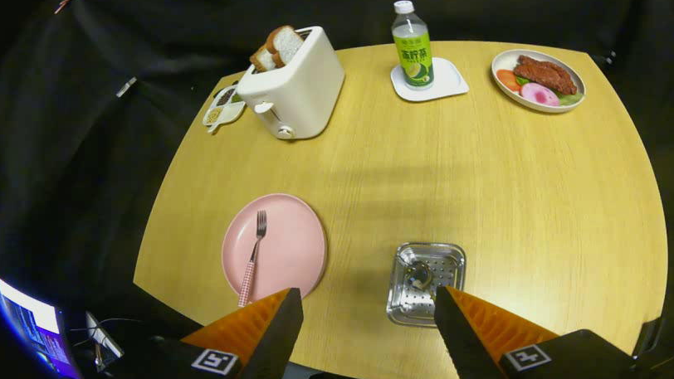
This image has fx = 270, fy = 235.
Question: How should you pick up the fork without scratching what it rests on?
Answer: Grip it gently by the handle and lift it straight up rather than dragging it.

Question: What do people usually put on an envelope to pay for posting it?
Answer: A postage stamp

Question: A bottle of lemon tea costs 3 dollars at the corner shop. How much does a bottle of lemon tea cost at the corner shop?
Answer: It costs 3 dollars at the corner shop.

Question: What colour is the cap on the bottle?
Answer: White

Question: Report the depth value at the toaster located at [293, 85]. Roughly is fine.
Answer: It's 40 centimeters away.

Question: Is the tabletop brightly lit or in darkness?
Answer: Brightly lit

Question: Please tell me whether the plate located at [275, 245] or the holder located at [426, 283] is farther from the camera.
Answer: I'd go with the plate.

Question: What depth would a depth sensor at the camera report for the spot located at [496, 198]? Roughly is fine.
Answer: Approximately 34 centimeters.

